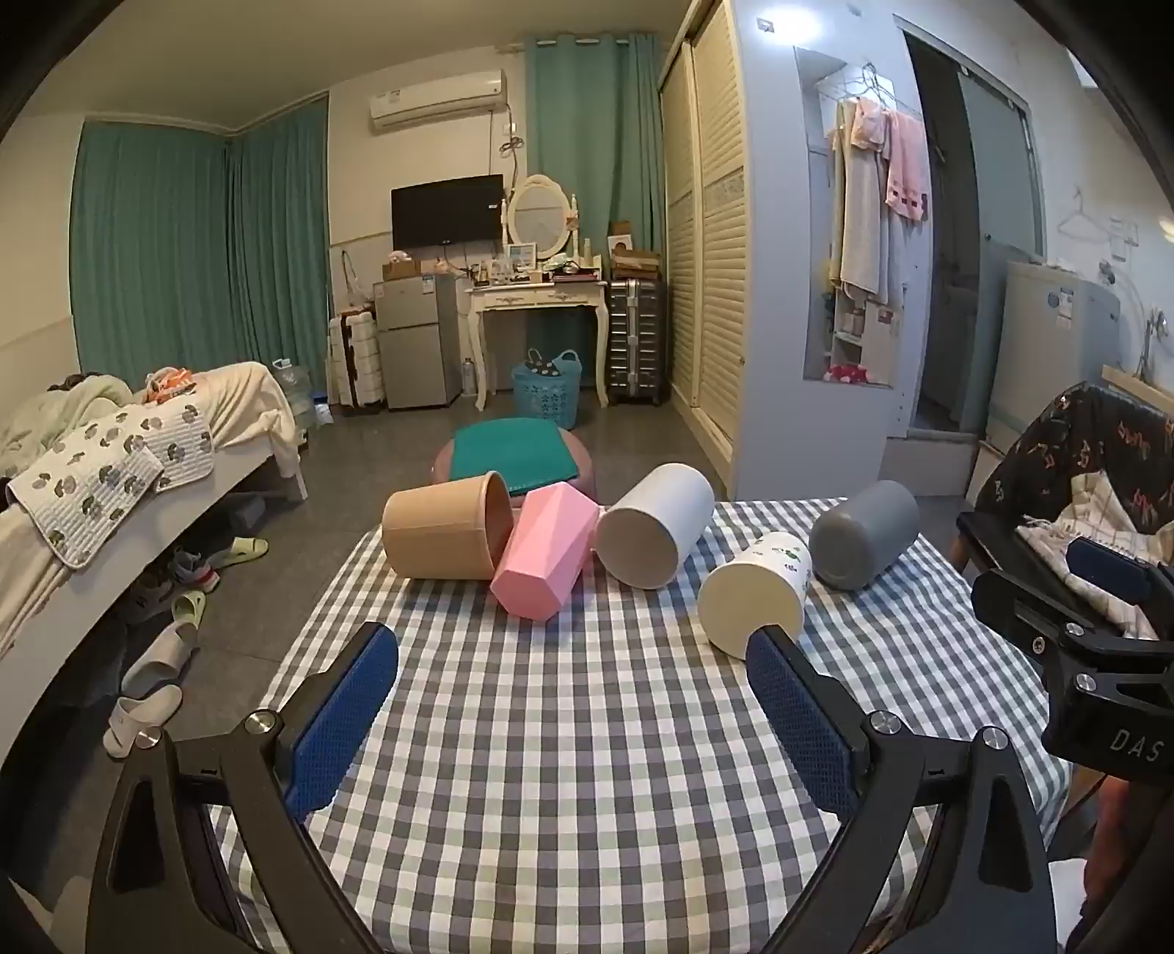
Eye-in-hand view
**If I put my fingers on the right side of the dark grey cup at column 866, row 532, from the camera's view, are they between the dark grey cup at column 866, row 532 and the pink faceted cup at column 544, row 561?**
no

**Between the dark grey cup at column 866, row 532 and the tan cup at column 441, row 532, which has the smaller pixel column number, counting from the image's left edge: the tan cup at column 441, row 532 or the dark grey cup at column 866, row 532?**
the tan cup

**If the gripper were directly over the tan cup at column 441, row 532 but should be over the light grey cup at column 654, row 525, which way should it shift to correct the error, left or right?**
right

